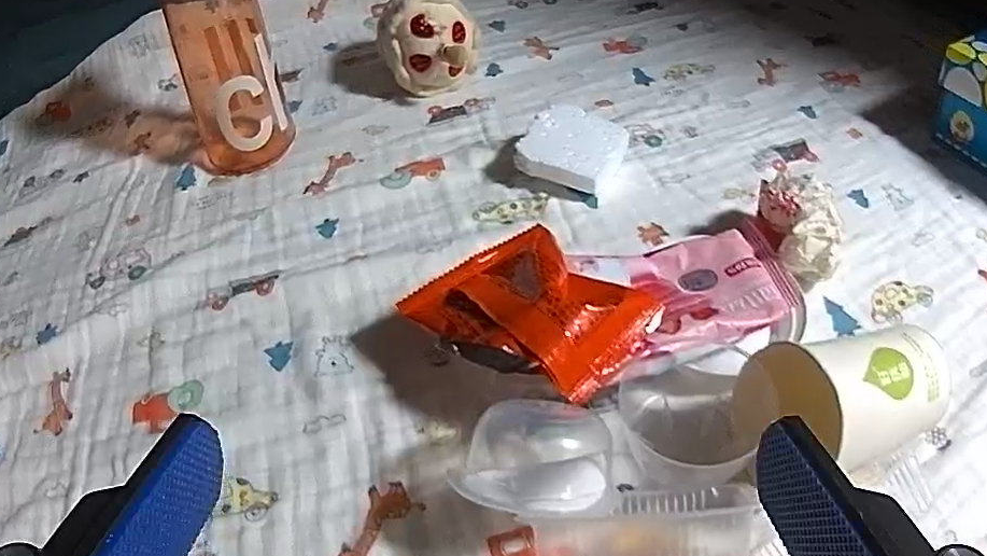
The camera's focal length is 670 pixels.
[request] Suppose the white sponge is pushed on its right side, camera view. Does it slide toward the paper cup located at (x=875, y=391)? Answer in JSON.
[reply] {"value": "no"}
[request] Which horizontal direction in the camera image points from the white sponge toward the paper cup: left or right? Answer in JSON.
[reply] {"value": "right"}
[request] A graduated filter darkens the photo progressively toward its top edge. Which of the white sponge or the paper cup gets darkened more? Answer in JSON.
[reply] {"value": "the white sponge"}
